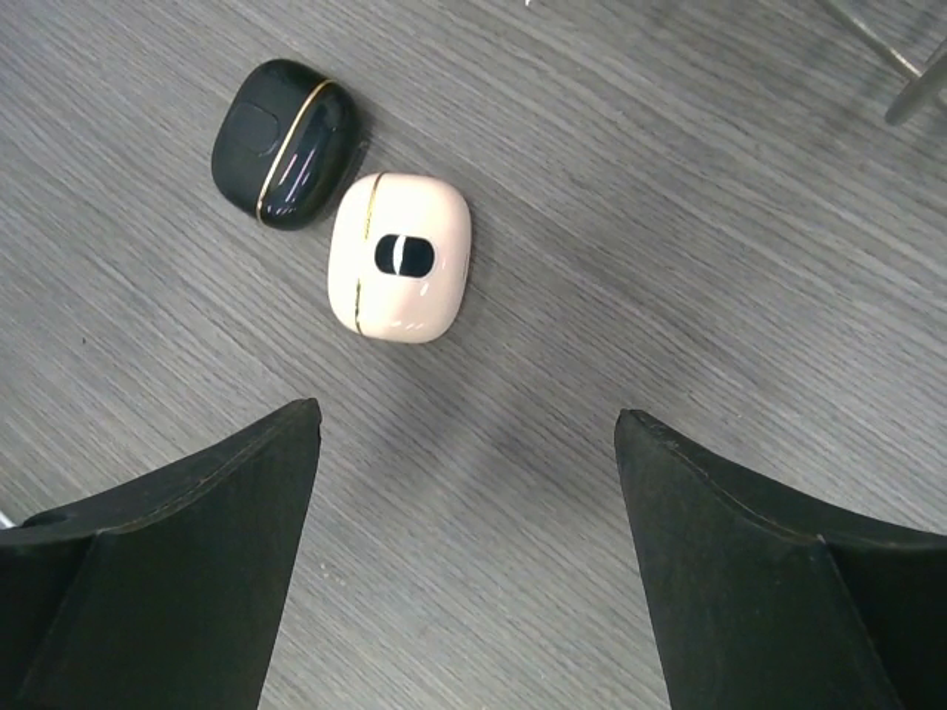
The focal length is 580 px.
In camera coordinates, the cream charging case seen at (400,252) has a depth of 17.5 centimetres.
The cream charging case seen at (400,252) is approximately 4.4 centimetres in width.
